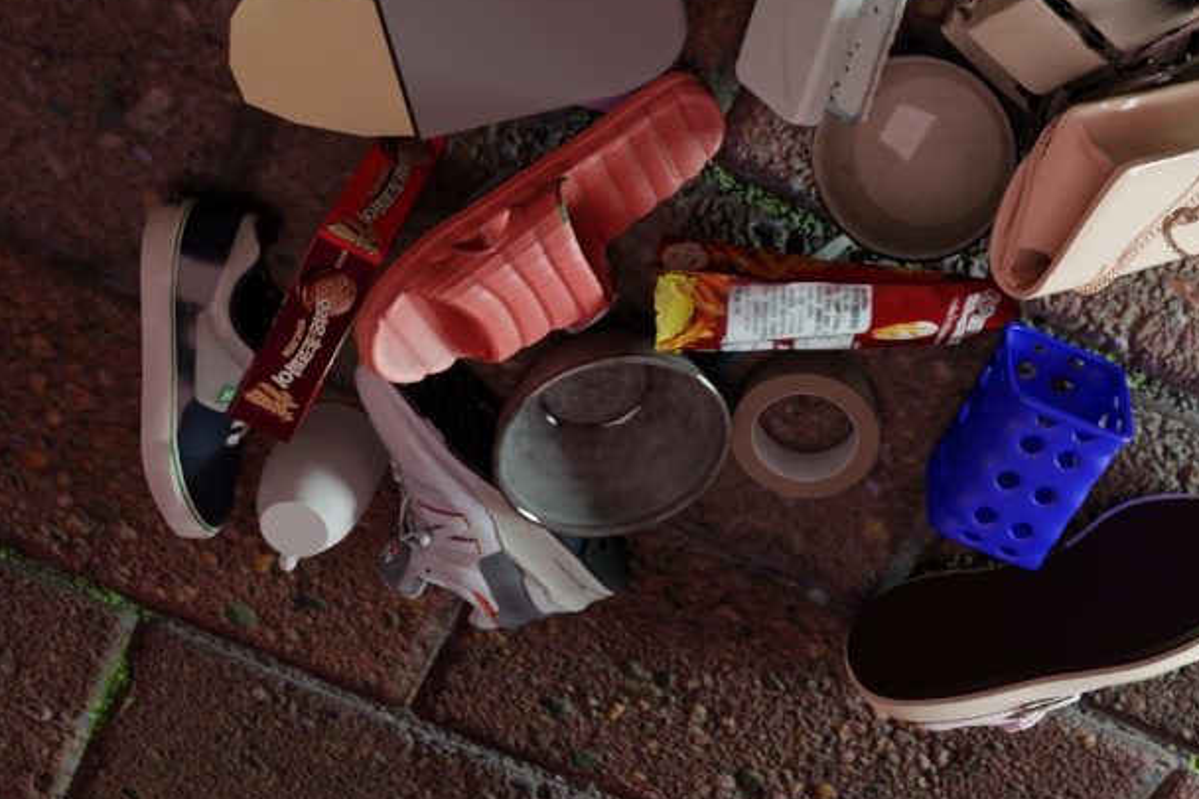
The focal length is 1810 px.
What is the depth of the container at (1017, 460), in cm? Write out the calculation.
Edges: (1084, 349), (969, 547)
Physical size across the view ~ 14.0 cm
Apparent size = sqrt((1084 - 969)**2 + (547 - 349)**2) = 229 px
Depth = focal length * physical size / apparent size = 1810 * 14.0 / 229 = 110.7 cm
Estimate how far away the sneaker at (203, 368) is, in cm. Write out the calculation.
Edges: (209, 197), (209, 538)
Physical size across the view ~ 21.2 cm
Apparent size = 538 - 197 = 341 px
Depth = focal length * physical size / apparent size = 1810 * 21.2 / 341 = 112.5 cm
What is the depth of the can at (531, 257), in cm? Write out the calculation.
Edges: (518, 174), (581, 330)
Physical size across the view ~ 10.0 cm
Apparent size = sqrt((581 - 518)**2 + (330 - 174)**2) = 168 px
Depth = focal length * physical size / apparent size = 1810 * 10.0 / 168 = 107.7 cm
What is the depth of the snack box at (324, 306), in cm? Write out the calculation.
Edges: (409, 137), (257, 431)
Physical size across the view ~ 19.0 cm
Apparent size = sqrt((409 - 257)**2 + (431 - 137)**2) = 331 px
Depth = focal length * physical size / apparent size = 1810 * 19.0 / 331 = 103.9 cm
